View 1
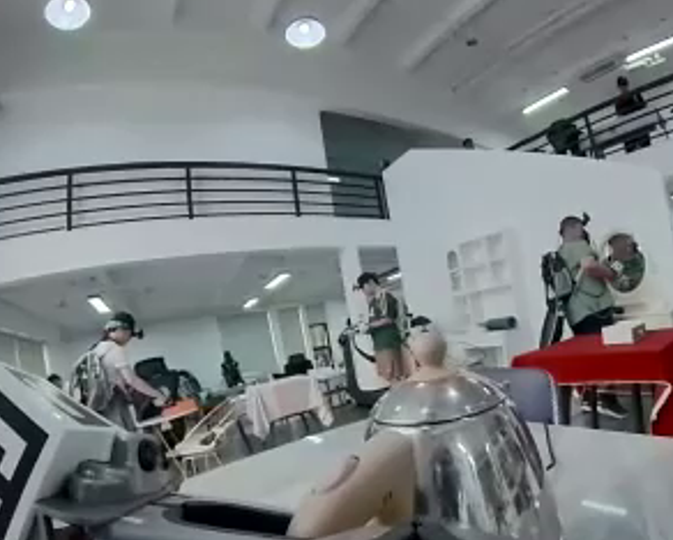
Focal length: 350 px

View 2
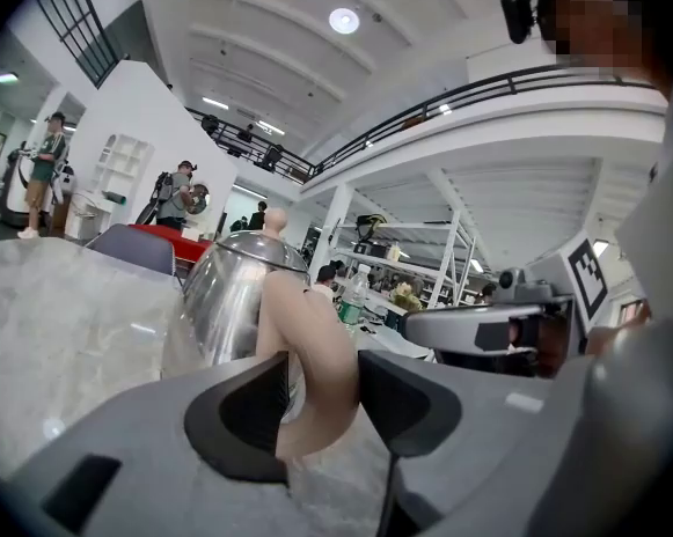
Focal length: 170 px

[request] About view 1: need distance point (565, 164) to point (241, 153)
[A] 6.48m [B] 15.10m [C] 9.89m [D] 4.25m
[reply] D
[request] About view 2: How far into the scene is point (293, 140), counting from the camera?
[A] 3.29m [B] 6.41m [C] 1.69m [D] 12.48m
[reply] B
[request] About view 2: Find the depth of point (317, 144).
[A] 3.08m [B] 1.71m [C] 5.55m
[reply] C
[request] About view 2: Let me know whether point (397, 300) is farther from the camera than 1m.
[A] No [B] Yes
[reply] B
